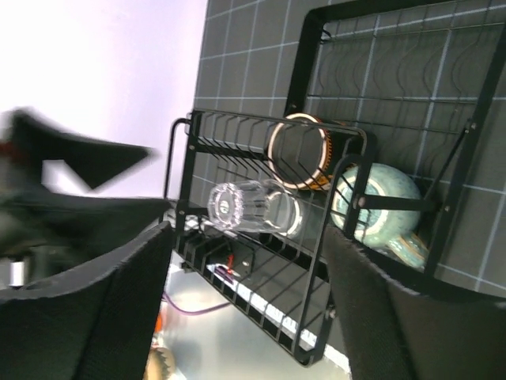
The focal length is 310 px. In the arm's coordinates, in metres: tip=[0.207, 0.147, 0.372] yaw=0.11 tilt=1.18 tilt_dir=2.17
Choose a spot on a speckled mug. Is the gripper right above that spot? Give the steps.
Speckled mug: pixel (389, 229)
Going straight down, the gripper lands at: (466, 221)
Offset right in the image ≈ -0.052 m
Offset up in the image ≈ -0.010 m
Image right, in the arm's axes = (cos(yaw), sin(yaw)) = (cos(0.11), sin(0.11)) = (0.994, 0.110)
Image up, in the arm's axes = (-sin(yaw), cos(yaw)) = (-0.110, 0.994)
Move = offset right × image right + offset up × image up = -0.052 × (0.994, 0.110) + (-0.010) × (-0.110, 0.994) = (-0.051, -0.016) m
Target = tip + move = (0.207, 0.147) + (-0.051, -0.016) = (0.156, 0.131) m
Distance to move = √((-0.051)² + (-0.016)²) = 0.053 m
Lined up (within 0.02 m)? 0.053 ≥ 0.02, so no
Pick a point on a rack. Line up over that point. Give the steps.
Rack: pixel (406, 127)
Going straight down, the gripper lands at: (466, 221)
Offset right in the image ≈ -0.067 m
Offset up in the image ≈ 0.133 m
Image right, in the arm's axes = (cos(yaw), sin(yaw)) = (cos(0.11), sin(0.11)) = (0.994, 0.110)
Image up, in the arm's axes = (-sin(yaw), cos(yaw)) = (-0.110, 0.994)
Move = offset right × image right + offset up × image up = -0.067 × (0.994, 0.110) + 0.133 × (-0.110, 0.994) = (-0.081, 0.125) m
Target = tip + move = (0.207, 0.147) + (-0.081, 0.125) = (0.126, 0.272) m
Distance to move = √((-0.081)² + 0.125²) = 0.149 m
Lined up to begin with (within 0.02 m)? 0.149 ≥ 0.02, so no
